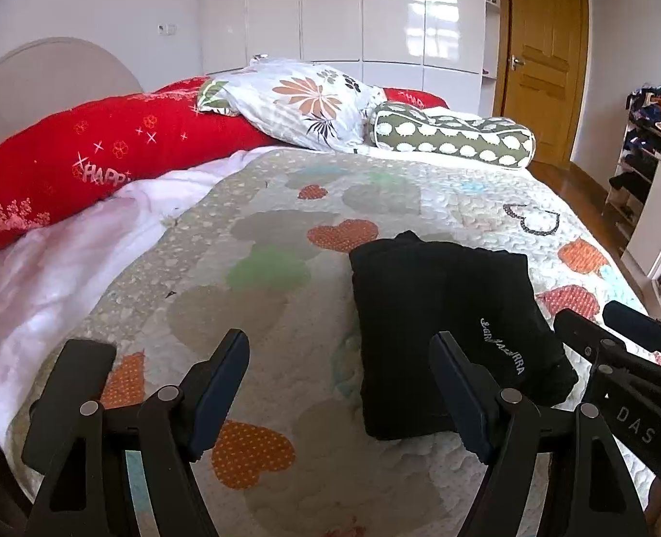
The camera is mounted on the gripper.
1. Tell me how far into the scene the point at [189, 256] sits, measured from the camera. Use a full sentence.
As far as I can tell, the point at [189, 256] is 36.1 centimeters from the camera.
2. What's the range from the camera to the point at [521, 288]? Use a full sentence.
Looking through the camera, the point at [521, 288] is about 23.1 centimeters away.
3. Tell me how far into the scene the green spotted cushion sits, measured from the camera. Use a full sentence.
The distance from the camera to the green spotted cushion comes out to 59.2 centimeters.
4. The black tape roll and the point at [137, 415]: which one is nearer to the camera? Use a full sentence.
I'd need a view that shows the black tape roll, and this one doesn't.
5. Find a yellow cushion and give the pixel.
I'd need a view that shows the yellow cushion, and this one doesn't.
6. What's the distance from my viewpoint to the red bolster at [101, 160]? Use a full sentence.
The depth of the red bolster at [101, 160] is 47.2 centimeters.
